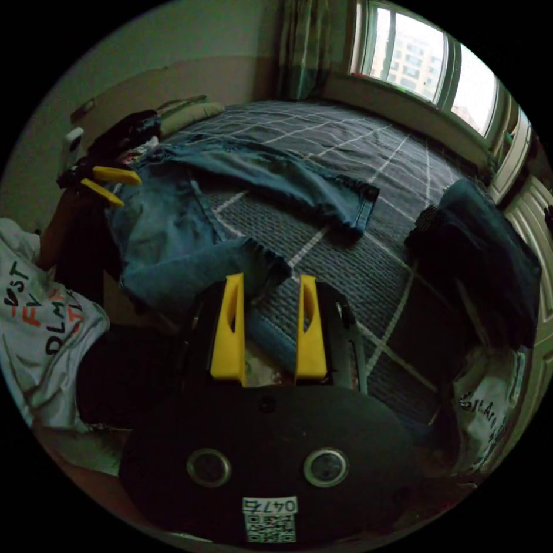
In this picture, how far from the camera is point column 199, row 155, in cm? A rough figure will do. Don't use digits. forty-five centimetres
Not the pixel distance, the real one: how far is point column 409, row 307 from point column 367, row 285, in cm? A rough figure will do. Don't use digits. ten centimetres
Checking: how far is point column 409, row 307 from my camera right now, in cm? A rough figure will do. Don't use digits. twenty-five centimetres
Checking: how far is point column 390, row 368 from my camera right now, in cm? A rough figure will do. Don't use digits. twenty-one centimetres
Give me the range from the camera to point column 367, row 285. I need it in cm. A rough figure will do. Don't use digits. twenty-eight centimetres
